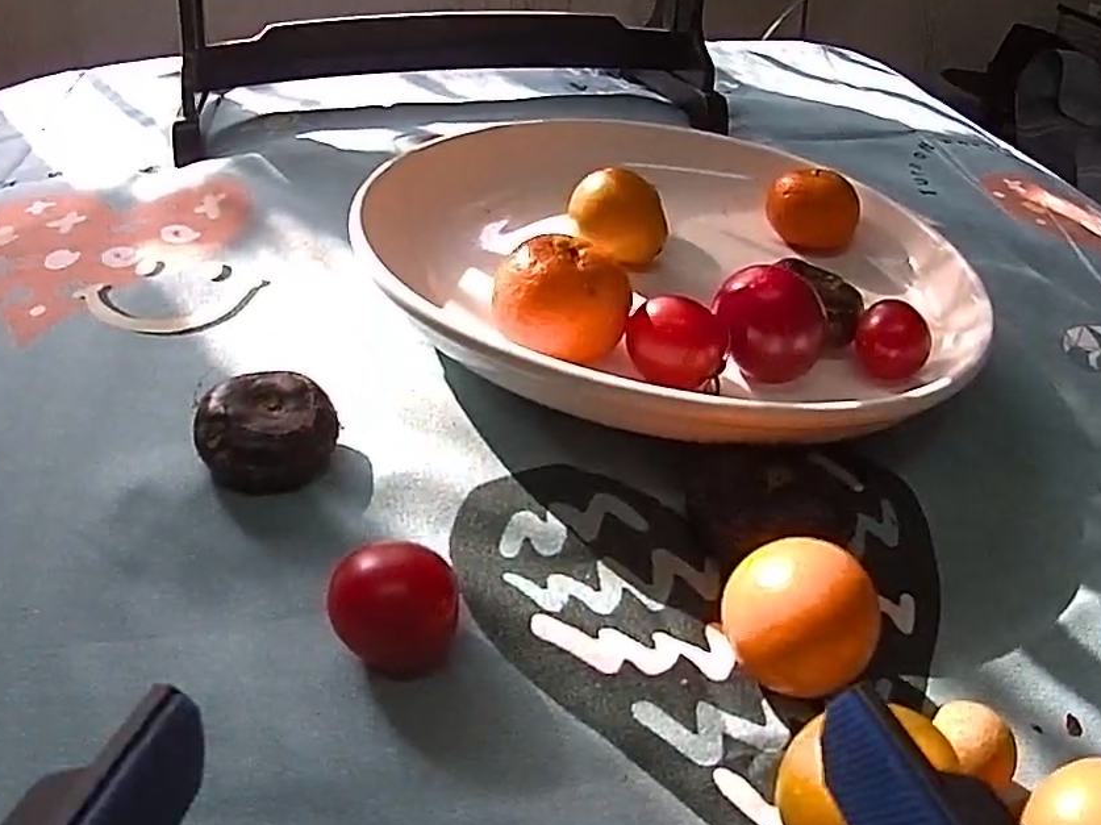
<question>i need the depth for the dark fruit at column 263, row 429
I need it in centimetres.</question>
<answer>22.2</answer>
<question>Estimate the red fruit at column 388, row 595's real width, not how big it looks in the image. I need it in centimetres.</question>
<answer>3.1</answer>
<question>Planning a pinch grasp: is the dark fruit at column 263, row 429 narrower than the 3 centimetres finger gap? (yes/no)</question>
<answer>no</answer>
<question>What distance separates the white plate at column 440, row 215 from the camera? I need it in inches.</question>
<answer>13.4</answer>
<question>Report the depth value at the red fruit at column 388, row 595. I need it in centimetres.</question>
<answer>17.9</answer>
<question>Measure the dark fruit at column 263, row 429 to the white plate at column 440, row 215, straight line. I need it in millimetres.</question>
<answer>159</answer>
